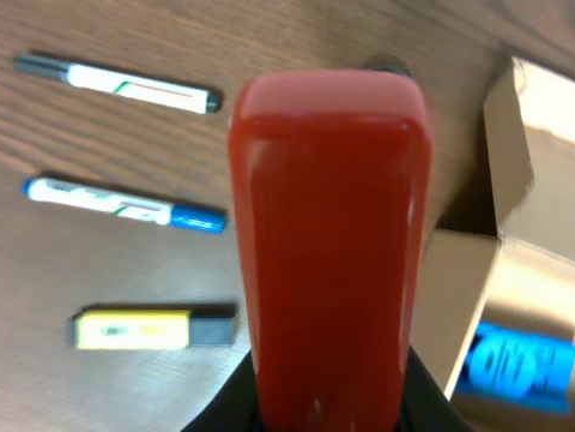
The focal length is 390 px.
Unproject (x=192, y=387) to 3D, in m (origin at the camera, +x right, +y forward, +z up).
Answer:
(-0.072, 0.304, -0.130)

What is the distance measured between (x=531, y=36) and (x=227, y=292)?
0.314 metres

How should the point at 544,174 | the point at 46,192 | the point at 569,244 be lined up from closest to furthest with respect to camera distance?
the point at 569,244 < the point at 544,174 < the point at 46,192

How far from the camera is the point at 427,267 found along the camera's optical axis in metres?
0.280

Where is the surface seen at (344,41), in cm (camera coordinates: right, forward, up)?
(4.3, 29.2, 13.2)

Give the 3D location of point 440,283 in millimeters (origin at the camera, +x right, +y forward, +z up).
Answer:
(103, 253, -46)

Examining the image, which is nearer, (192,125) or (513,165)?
(513,165)

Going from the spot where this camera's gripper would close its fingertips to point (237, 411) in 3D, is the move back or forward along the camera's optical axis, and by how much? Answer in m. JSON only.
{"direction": "back", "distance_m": 0.035}

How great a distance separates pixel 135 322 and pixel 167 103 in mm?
156

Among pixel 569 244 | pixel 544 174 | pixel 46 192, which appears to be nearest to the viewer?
pixel 569 244

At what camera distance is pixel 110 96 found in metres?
0.292

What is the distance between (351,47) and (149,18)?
149 millimetres

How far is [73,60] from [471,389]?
37.9cm

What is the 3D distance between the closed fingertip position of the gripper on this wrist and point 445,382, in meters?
0.142

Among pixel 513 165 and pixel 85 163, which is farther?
pixel 85 163

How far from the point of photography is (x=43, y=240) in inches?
11.69

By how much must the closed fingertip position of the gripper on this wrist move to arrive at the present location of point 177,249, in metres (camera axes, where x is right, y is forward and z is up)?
(-0.089, 0.203, 0.009)

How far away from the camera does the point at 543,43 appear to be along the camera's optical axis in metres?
0.293

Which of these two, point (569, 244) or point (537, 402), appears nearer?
point (569, 244)

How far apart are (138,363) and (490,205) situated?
0.300 m

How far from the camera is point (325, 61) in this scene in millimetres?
292

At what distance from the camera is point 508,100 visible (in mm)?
265

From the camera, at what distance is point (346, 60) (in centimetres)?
29.3

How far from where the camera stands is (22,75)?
29.1 cm

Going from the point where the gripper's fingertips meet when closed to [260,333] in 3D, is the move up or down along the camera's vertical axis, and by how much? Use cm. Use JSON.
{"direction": "up", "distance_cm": 1.7}

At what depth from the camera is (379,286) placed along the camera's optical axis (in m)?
0.050

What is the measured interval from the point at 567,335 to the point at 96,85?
0.415m
